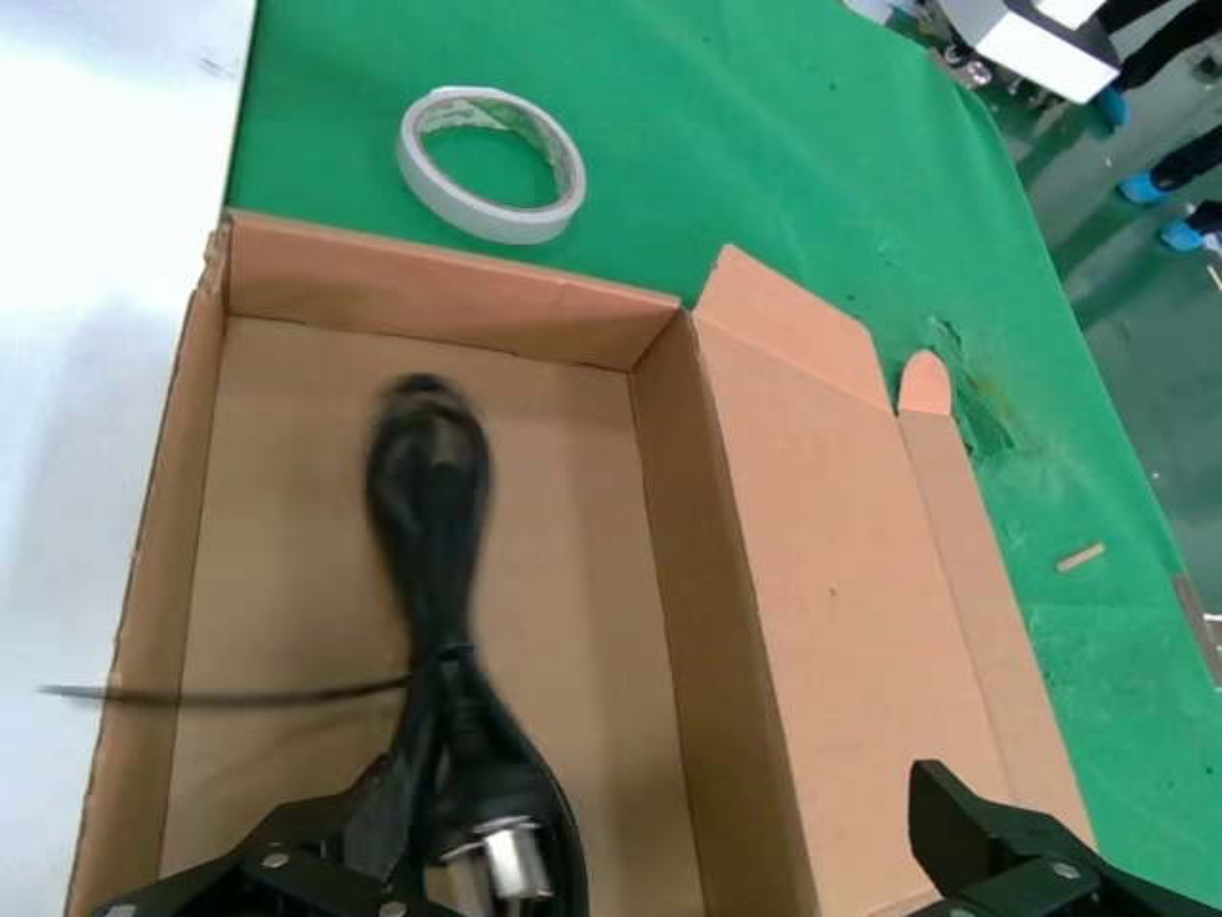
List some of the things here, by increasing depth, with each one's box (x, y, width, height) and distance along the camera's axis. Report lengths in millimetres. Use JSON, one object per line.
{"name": "open cardboard box", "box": [71, 214, 1017, 703], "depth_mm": 277}
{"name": "white tape roll", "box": [397, 88, 189, 157], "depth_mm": 362}

